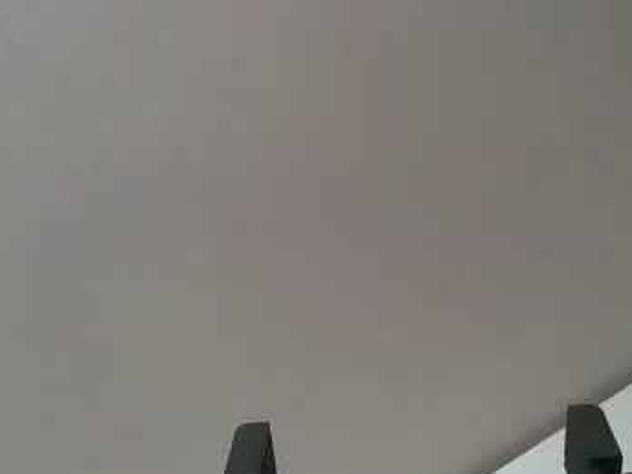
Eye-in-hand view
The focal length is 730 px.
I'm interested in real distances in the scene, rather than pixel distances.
- measured distance the spot at x=155, y=54 to the spot at x=142, y=39: 0.009 m
- depth reading for the spot at x=76, y=30: 0.330 m
- farther-by the spot at x=614, y=401 vs the spot at x=155, y=54: 0.068 m
- depth of the spot at x=432, y=54: 0.403 m
- camera-to-spot at x=6, y=471 distance: 0.357 m
- the spot at x=586, y=48 distance from lens: 0.445 m
